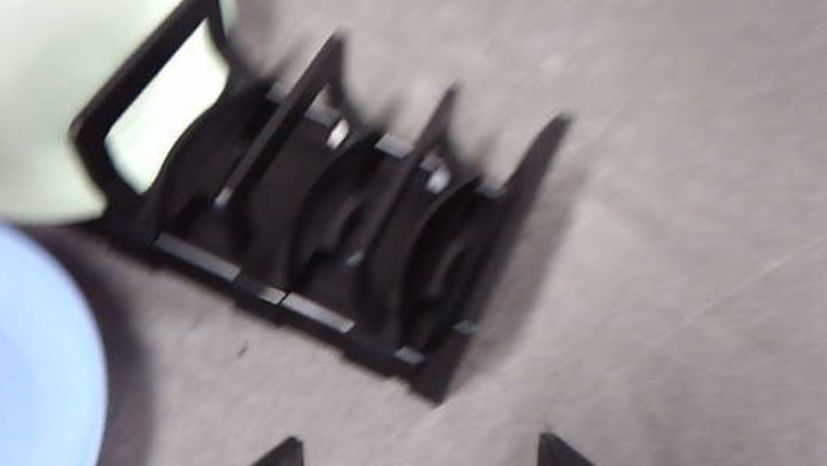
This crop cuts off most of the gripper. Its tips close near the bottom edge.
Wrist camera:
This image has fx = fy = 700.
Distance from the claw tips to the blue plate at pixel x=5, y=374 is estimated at 248 mm.
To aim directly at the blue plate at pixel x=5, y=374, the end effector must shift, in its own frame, down.
